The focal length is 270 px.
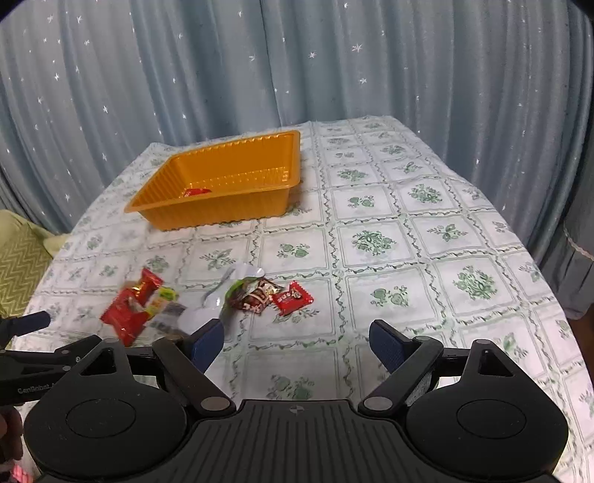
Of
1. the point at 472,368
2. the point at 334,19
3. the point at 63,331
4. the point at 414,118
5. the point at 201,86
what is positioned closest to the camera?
the point at 472,368

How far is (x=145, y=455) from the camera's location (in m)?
0.036

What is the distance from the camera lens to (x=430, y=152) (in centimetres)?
48.9

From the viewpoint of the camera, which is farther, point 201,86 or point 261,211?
point 201,86

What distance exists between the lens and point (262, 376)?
9.03 inches

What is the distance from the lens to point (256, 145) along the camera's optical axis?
49.1 cm

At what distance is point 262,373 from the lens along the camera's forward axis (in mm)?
232

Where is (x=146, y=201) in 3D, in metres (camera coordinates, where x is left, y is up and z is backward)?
(0.251, 0.093, -0.413)

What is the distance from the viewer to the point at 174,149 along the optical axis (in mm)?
765

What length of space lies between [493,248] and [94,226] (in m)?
0.722

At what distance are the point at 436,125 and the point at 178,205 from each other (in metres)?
0.855

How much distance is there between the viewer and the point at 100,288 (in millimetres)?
348

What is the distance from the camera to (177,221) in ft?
1.306

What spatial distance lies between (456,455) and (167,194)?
531 mm

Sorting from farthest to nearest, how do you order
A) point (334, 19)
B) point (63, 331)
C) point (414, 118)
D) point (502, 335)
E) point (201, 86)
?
point (414, 118), point (201, 86), point (334, 19), point (63, 331), point (502, 335)

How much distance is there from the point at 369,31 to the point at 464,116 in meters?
0.417

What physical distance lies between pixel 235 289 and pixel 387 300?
0.156m

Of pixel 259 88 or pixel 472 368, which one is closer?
pixel 472 368

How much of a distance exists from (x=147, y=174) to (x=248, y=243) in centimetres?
47.5

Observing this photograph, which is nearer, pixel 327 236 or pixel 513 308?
pixel 513 308

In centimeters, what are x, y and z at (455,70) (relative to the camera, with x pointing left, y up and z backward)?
(-51.0, 59.5, -63.1)

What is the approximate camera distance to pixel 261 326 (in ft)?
0.887

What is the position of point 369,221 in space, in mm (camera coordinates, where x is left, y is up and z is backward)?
(-98, 46, -363)
